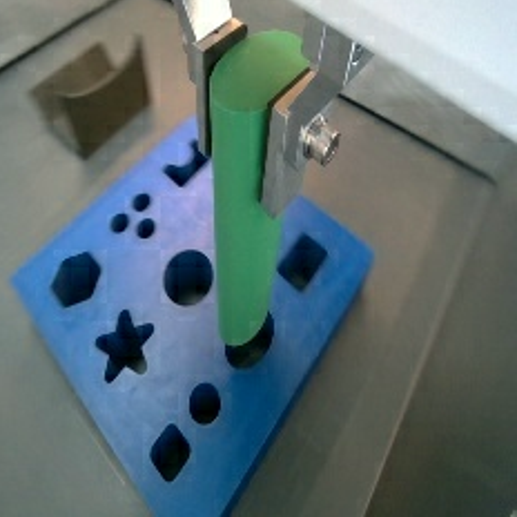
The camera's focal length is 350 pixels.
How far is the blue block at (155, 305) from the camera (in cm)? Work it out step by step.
Physical span ≈ 23.4 cm
Edges: (57, 237), (294, 400)
Apparent span = √((294 - 57)² + (400 - 237)²) = 288 px
Depth = focal length · physical span / apparent span = 350 · 23.4 / 288 = 28.4 cm
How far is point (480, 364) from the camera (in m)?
0.241
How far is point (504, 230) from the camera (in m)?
0.314
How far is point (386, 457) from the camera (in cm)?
27.3
